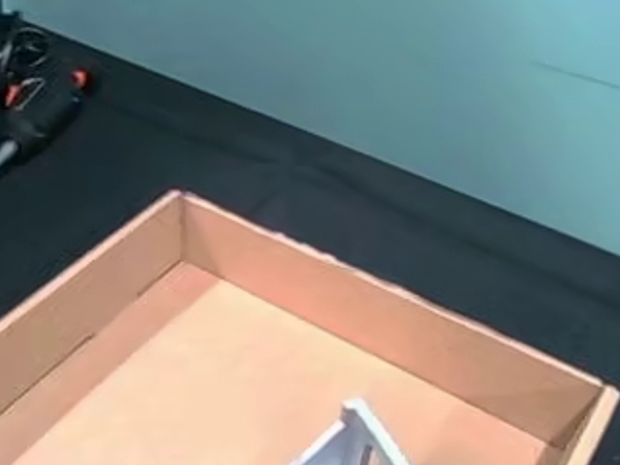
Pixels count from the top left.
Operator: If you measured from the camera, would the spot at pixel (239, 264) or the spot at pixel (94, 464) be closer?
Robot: spot at pixel (94, 464)
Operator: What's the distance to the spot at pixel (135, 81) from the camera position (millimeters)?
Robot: 506
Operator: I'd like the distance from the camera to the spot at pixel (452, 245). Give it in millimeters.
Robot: 404
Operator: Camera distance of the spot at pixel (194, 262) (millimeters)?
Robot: 370
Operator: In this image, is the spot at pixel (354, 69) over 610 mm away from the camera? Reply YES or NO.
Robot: YES
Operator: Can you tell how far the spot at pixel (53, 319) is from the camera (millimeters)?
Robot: 302
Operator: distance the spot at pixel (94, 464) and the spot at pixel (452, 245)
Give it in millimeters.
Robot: 212
